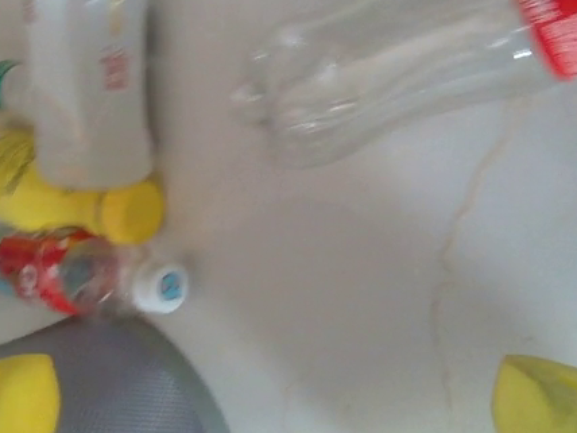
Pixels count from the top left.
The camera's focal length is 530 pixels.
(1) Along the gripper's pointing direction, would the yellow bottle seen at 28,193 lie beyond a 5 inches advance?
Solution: Yes.
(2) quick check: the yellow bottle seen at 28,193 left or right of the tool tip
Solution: left
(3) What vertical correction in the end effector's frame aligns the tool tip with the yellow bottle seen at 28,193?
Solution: Down 3.2 inches.
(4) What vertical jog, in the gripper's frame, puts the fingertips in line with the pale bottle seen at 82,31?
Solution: Up 0.9 inches.
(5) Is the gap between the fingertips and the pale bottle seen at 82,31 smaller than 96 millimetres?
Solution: No.
